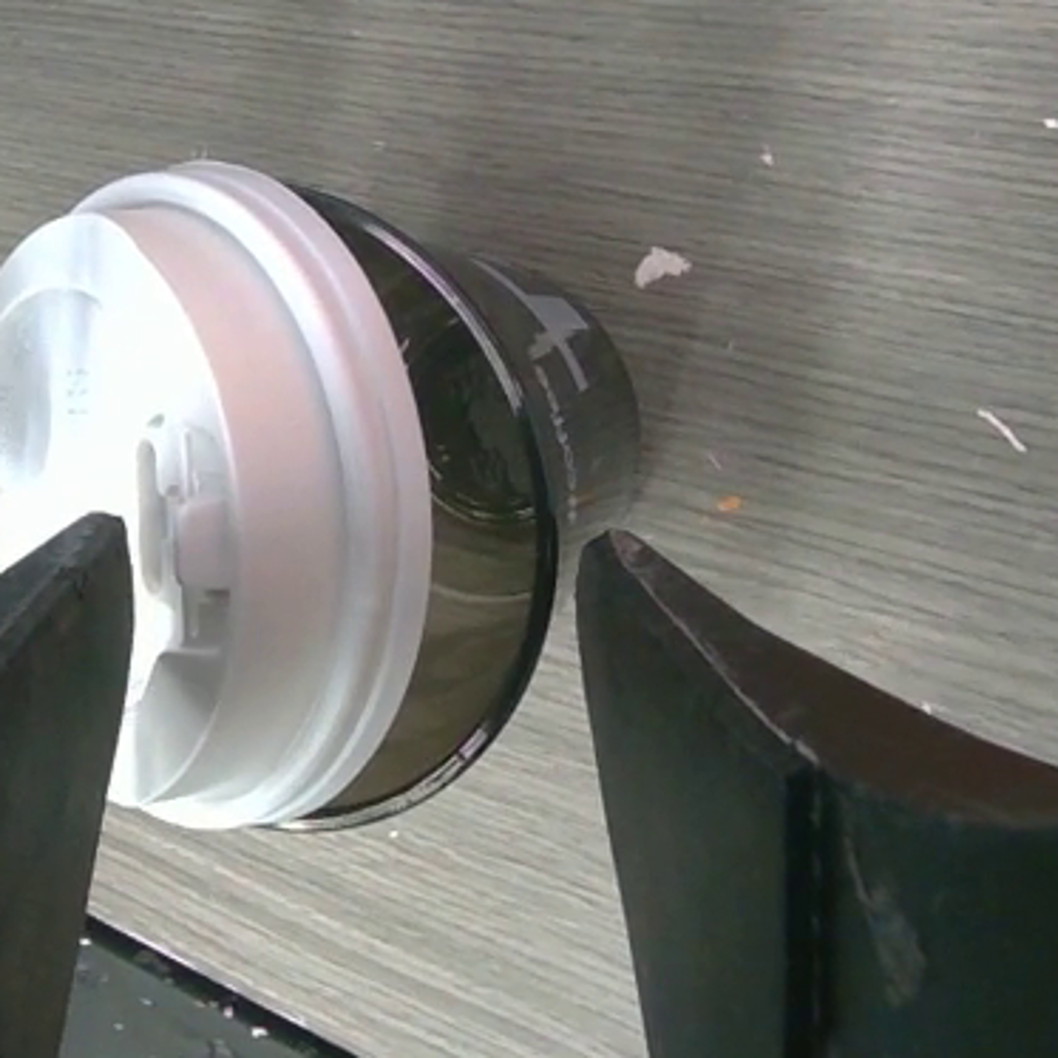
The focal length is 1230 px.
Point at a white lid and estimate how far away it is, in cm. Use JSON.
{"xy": [185, 401], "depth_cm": 14.2}
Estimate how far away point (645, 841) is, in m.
0.112
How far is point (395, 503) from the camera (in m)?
0.139
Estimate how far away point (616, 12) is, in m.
0.228
